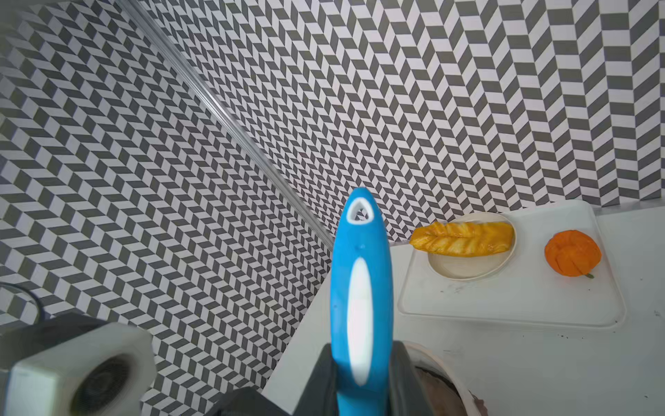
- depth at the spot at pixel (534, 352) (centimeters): 34
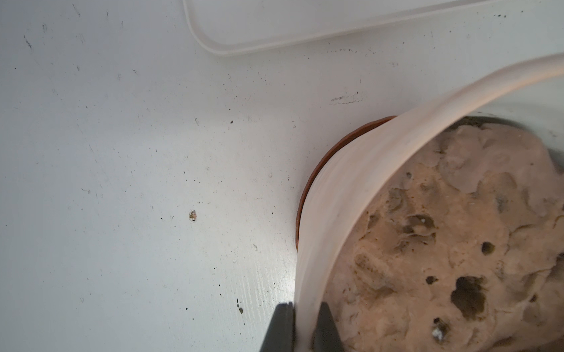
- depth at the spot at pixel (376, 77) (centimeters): 20
